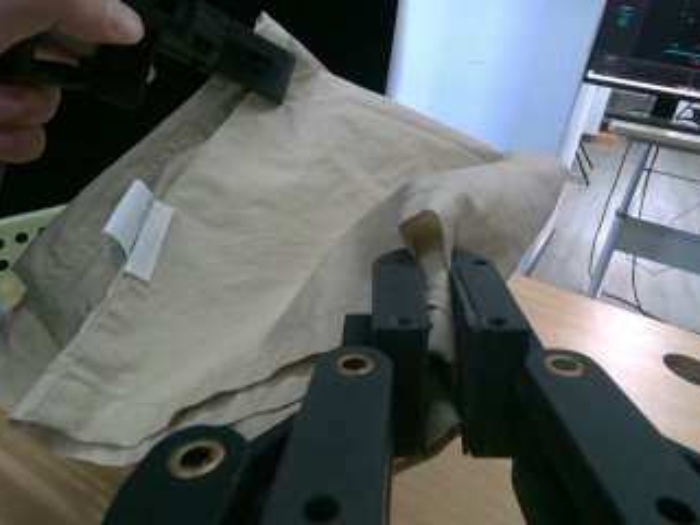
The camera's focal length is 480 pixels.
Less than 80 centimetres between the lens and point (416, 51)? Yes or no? no
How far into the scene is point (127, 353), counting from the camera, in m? 0.179 metres
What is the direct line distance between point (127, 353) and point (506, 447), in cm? 14.7 centimetres
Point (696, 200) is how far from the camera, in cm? 311.4 centimetres
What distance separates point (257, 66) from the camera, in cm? 22.2 centimetres
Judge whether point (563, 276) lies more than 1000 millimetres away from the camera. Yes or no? yes
